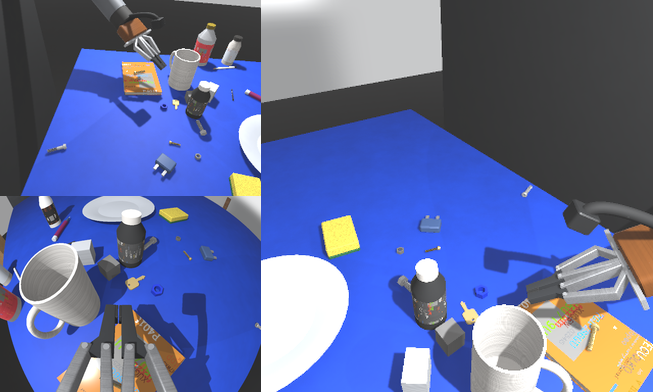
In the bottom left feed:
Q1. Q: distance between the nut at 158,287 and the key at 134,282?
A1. 4.6 centimetres.

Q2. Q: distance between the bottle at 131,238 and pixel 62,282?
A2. 13.4 centimetres.

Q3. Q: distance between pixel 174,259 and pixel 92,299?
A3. 20.1 centimetres.

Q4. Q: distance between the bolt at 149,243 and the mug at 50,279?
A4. 22.0 centimetres.

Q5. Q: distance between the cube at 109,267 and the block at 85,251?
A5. 5.9 centimetres.

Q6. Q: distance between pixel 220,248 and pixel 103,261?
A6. 35.7 centimetres.

